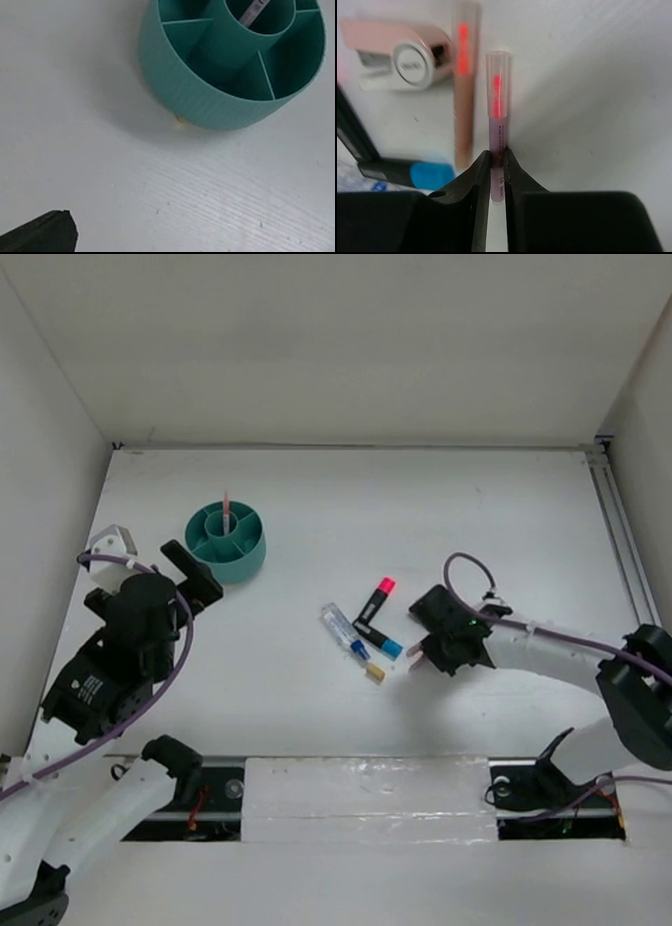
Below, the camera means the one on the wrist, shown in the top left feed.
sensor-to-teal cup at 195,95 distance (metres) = 0.38
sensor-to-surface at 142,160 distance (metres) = 0.42
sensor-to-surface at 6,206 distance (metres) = 0.38
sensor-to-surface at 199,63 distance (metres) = 0.42
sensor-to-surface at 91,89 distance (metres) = 0.43
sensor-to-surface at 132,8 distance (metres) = 0.47
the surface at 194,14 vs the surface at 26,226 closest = surface at 26,226
